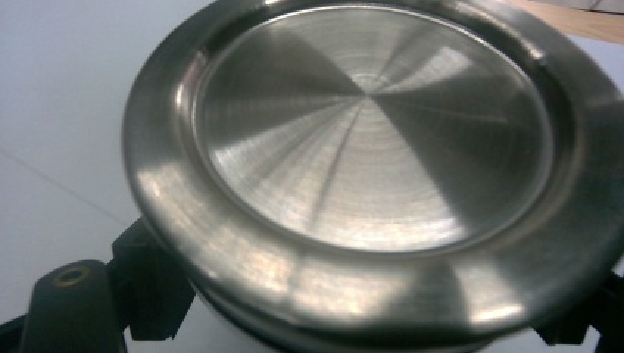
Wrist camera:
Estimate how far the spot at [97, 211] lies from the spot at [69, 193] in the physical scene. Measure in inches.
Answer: Approximately 1.0 in.
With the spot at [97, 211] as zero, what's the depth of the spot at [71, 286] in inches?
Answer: Approximately -4.4 in.
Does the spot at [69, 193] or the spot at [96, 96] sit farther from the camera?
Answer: The spot at [96, 96].
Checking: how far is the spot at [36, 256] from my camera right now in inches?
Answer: Approximately 6.3 in.
